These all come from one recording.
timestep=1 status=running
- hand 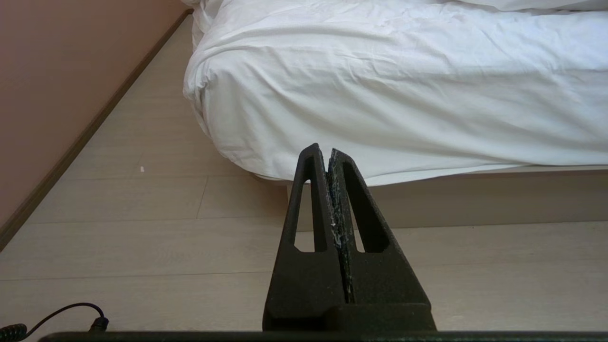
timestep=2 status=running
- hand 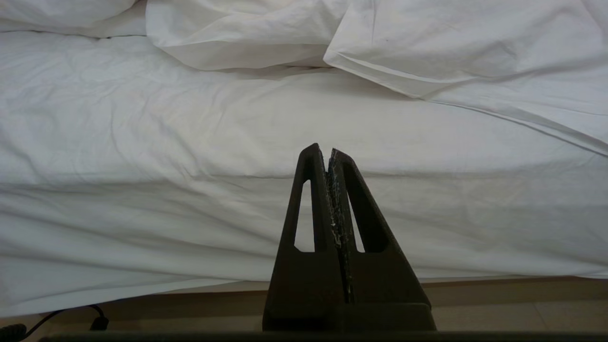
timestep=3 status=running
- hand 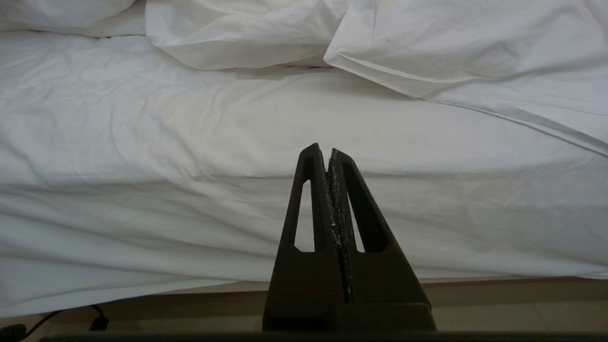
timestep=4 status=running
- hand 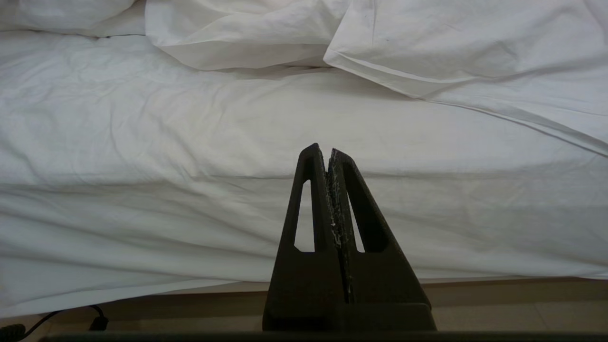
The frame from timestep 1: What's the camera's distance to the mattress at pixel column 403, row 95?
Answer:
Roughly 57.9 cm.
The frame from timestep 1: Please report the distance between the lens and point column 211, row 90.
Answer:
Roughly 59.0 cm.
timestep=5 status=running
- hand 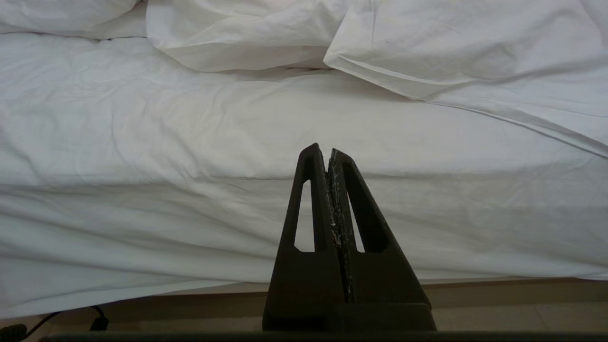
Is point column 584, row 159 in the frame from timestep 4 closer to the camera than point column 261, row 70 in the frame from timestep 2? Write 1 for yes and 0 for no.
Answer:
1
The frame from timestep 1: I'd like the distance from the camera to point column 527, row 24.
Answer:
Roughly 60.3 cm.
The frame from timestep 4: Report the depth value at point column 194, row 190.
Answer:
Roughly 37.4 cm.
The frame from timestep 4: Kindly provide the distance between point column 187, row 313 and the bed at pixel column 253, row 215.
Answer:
Roughly 52.9 cm.
